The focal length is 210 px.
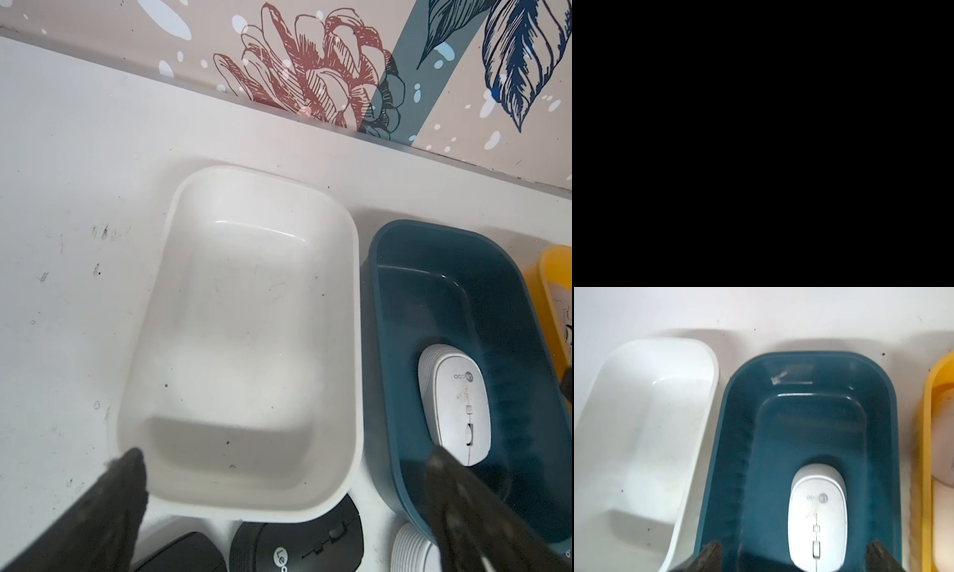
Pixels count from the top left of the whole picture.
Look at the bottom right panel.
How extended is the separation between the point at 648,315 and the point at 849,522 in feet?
1.42

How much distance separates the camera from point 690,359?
0.28 meters

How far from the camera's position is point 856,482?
0.21 metres

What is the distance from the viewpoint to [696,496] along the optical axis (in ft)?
0.70

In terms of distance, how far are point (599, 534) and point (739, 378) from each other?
248 millimetres

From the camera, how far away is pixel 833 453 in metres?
0.23

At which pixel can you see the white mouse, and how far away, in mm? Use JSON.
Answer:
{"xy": [817, 519], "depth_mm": 194}

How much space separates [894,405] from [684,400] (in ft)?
0.88

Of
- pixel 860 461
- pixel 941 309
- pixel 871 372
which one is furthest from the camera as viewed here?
pixel 941 309

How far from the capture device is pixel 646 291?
1.342 ft

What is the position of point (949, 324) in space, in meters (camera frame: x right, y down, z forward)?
(0.232, -0.123, 0.232)

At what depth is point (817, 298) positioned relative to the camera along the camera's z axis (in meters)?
0.30

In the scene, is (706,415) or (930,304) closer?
(706,415)

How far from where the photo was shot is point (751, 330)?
1.043 feet

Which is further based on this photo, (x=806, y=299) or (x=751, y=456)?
(x=806, y=299)

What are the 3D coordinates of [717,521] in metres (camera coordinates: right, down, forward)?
(-0.042, 0.082, 0.206)

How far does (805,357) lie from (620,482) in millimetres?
285

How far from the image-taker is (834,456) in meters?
0.23
